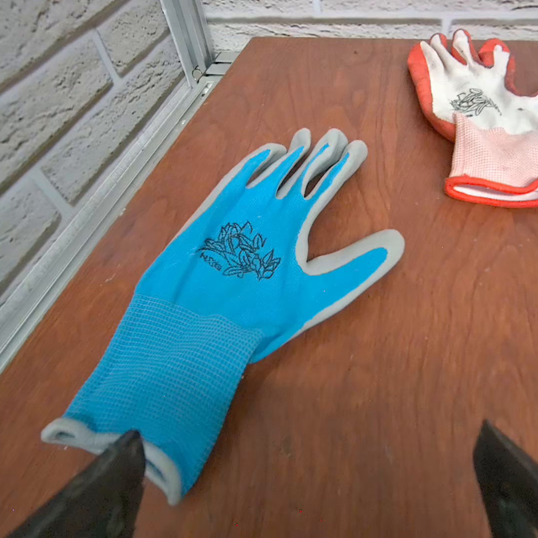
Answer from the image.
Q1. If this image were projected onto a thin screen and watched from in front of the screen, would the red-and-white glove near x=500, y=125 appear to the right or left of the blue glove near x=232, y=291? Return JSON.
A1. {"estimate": "right"}

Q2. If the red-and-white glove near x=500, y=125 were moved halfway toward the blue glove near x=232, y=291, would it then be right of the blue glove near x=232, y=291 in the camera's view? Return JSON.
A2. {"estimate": "yes"}

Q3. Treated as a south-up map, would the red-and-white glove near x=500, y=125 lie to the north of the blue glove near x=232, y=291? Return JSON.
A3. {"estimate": "no"}

